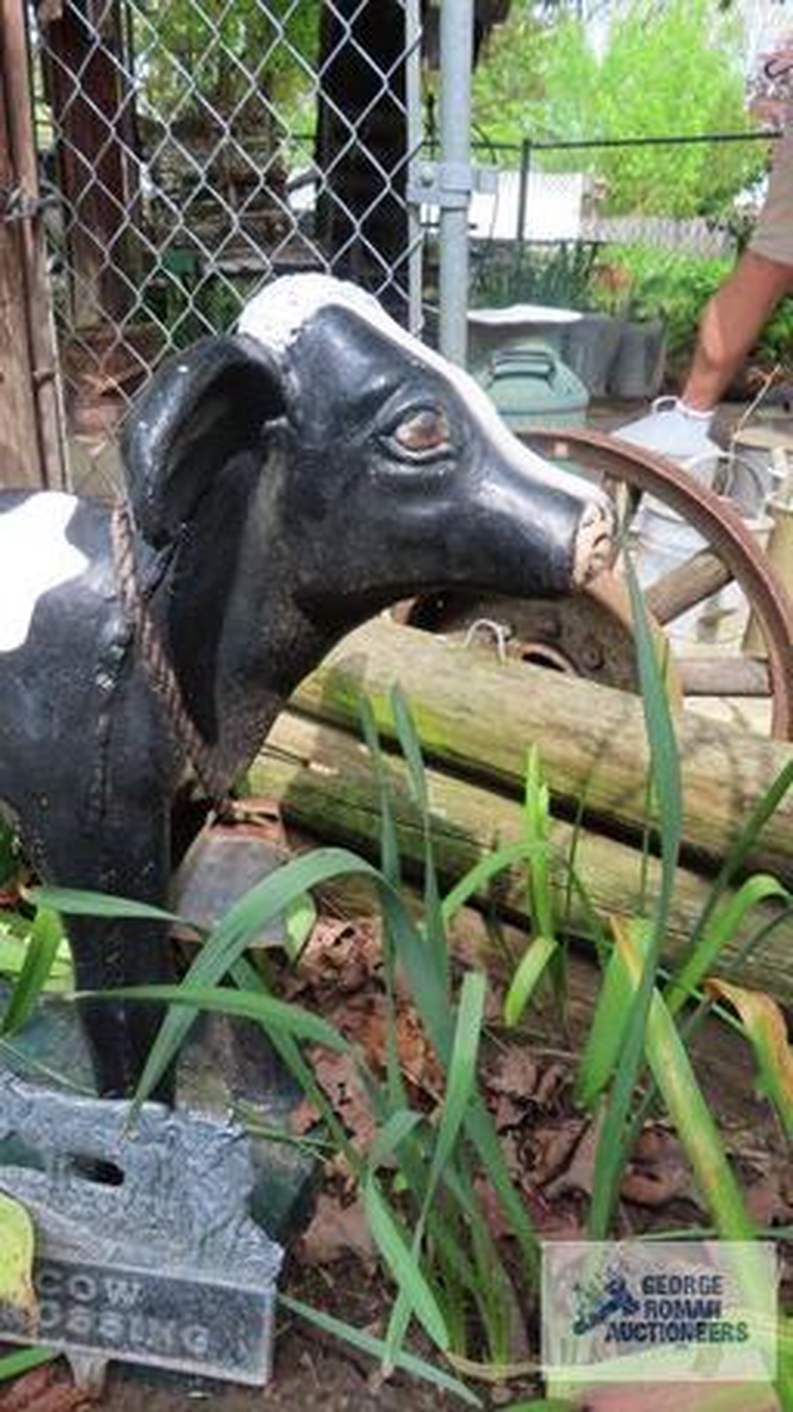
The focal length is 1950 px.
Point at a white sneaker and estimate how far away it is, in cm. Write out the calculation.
Location: (673, 431)
Edge pixels: (614, 428), (717, 447)
Size in pixels = √((717 − 614)² + (447 − 428)²) = 105 px
Real size ≈ 26.0 cm
Depth = focal length × real size ÷ size in pixels = 1950 × 26.0 ÷ 105 = 482.9 cm
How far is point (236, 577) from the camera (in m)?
2.660
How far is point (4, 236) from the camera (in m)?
4.031
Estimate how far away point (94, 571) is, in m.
2.639
